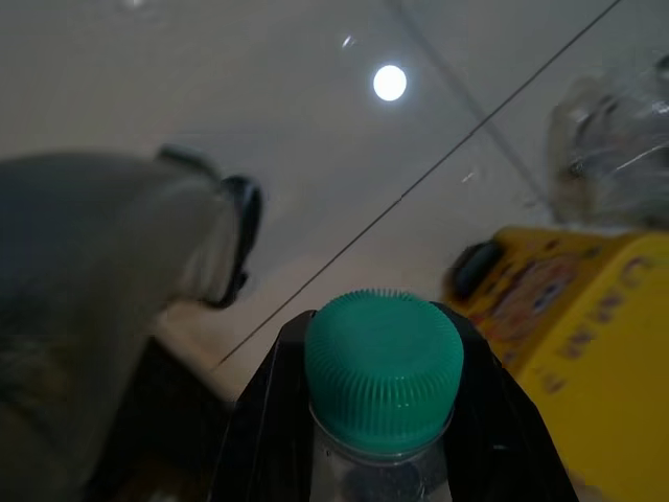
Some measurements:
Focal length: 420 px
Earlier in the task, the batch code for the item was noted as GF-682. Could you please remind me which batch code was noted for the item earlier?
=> The batch code noted earlier was GF-682.
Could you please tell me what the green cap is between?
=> The green cap is between the dark jaws of the gripper.
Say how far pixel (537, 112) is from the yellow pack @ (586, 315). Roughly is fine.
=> Around 0.37 m
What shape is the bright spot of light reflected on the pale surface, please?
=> Round
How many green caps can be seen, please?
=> One green cap
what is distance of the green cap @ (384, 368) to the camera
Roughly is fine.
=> Around 0.07 m
